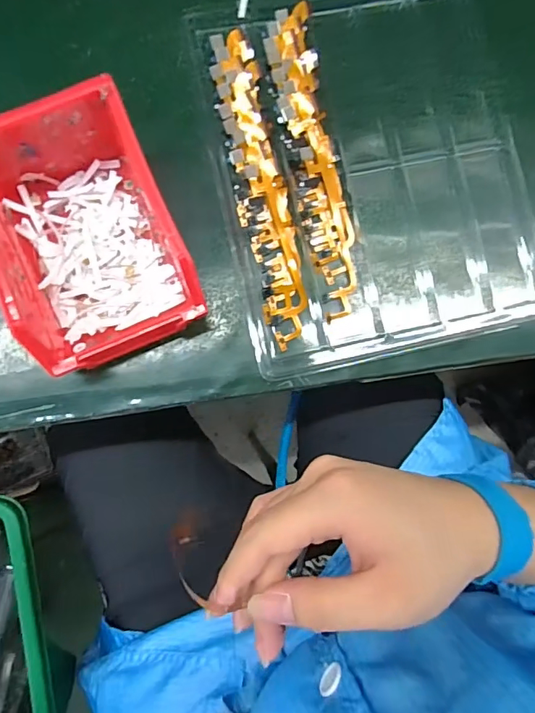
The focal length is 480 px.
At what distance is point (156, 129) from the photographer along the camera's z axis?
345mm

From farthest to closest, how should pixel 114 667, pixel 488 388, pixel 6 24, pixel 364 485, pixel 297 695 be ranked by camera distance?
pixel 488 388
pixel 114 667
pixel 6 24
pixel 297 695
pixel 364 485

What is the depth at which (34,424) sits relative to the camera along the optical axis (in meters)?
0.317

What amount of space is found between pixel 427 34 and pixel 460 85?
0.155ft

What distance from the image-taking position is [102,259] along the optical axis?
320mm

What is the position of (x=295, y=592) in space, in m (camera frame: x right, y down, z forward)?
(0.012, 0.100, 0.200)

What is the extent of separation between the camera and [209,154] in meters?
0.343

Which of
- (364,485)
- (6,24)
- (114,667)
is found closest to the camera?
(364,485)

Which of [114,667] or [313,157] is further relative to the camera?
[114,667]

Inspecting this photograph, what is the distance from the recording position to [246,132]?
1.131ft

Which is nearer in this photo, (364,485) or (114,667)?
(364,485)

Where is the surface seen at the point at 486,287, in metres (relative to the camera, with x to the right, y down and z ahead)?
(0.162, -0.051, 0.358)

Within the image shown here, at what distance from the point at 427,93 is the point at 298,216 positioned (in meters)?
0.142

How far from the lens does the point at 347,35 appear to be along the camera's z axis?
37.0 centimetres

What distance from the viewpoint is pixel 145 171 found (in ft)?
0.881

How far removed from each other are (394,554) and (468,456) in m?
0.337

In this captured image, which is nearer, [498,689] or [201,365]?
[498,689]

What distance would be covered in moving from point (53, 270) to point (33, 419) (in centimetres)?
10.2

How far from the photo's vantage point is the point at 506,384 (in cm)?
101.7

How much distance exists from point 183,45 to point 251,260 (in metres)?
0.169

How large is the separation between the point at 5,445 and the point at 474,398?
38.26 inches

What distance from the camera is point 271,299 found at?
0.336m

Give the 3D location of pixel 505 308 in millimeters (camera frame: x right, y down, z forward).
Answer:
(171, -35, 350)
